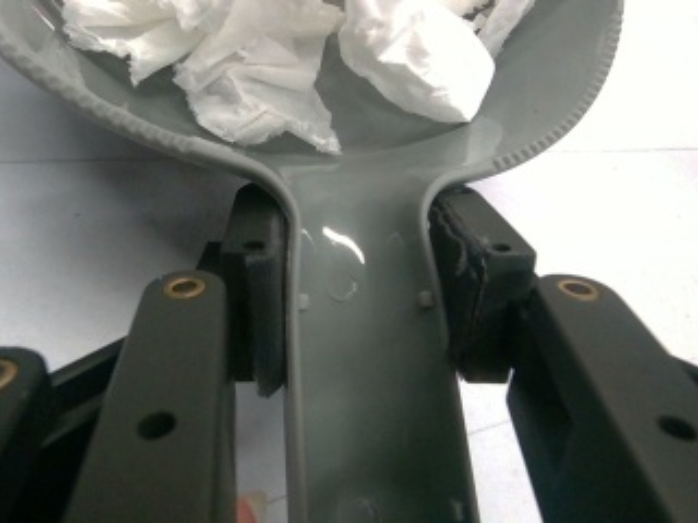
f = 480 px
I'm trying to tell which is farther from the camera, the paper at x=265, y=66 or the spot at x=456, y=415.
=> The paper at x=265, y=66 is further away.
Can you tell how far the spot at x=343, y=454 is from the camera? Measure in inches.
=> Estimated at 3.0in.
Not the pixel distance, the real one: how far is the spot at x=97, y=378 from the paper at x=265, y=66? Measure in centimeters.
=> Around 7.6cm, point to point.
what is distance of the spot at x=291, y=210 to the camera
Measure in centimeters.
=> Maybe 9.2cm.
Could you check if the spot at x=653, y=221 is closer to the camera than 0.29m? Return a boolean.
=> True
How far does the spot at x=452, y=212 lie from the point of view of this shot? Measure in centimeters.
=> Somewhere near 9.3cm.
